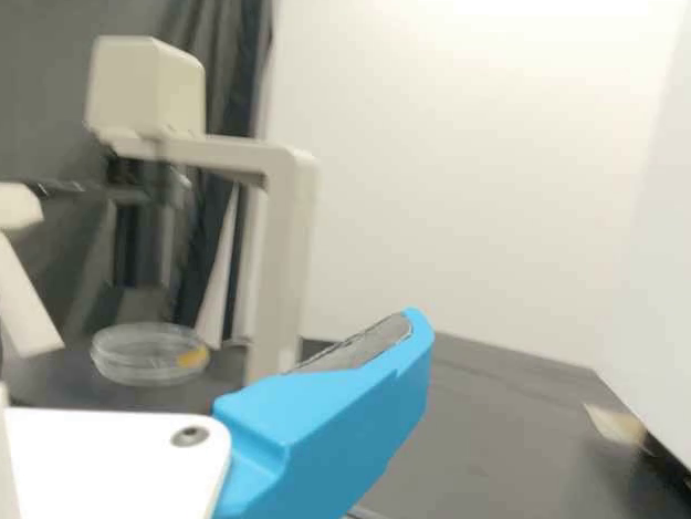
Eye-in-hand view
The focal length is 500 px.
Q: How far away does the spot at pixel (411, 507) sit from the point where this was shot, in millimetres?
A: Roughly 304 millimetres.
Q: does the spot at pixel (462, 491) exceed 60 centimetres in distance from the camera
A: Nope.
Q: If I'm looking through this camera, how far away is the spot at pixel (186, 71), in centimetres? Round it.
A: Roughly 35 centimetres.
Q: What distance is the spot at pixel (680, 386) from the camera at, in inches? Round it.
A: Roughly 13 inches.
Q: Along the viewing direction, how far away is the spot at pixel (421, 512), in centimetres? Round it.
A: Roughly 30 centimetres.
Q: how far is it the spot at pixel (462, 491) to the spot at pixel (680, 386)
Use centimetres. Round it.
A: Roughly 17 centimetres.
